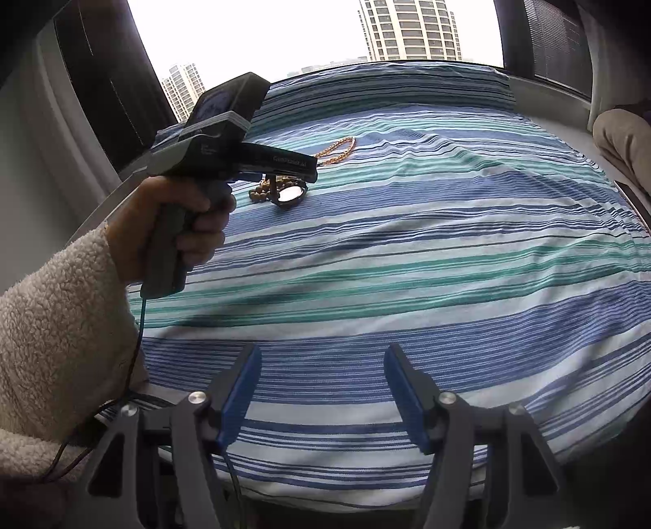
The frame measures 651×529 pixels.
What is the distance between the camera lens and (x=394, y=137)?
387mm

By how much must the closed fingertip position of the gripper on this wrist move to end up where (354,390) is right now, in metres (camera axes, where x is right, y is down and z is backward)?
(0.020, 0.036, -0.023)

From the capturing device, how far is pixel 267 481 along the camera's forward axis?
0.122 metres

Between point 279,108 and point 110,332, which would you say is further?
point 279,108

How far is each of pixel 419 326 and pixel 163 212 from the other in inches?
8.49

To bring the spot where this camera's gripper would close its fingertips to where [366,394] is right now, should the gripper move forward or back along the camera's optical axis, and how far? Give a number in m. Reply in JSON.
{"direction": "forward", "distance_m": 0.020}

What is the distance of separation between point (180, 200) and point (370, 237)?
0.171 meters

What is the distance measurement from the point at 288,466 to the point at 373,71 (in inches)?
30.68

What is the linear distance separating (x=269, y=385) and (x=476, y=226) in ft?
0.779

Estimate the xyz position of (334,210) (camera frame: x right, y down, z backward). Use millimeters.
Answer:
(13, -82, -282)

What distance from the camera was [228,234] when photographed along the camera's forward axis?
1.016 ft

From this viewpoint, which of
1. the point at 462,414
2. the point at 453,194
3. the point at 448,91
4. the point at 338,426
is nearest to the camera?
the point at 462,414

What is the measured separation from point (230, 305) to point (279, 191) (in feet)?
0.602

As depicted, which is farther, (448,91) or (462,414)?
(448,91)

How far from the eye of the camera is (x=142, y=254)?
171mm

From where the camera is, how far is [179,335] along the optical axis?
220mm

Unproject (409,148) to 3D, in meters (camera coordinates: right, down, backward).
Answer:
(0.139, -0.212, -0.344)

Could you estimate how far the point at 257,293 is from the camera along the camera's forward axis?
0.228m

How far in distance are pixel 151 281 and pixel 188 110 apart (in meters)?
0.925

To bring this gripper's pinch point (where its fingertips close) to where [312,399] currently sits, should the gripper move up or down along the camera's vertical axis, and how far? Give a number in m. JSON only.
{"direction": "down", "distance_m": 0.044}

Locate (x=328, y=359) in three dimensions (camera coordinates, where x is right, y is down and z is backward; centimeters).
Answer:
(0.4, 5.6, -17.2)

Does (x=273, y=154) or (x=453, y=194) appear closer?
(x=273, y=154)

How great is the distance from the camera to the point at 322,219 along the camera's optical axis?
10.84 inches

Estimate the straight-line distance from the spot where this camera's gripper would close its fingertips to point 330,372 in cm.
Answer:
4.5

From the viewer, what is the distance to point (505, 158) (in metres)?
0.283

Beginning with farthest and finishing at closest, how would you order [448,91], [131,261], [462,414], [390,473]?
[448,91]
[131,261]
[390,473]
[462,414]

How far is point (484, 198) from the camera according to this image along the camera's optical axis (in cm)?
23.5
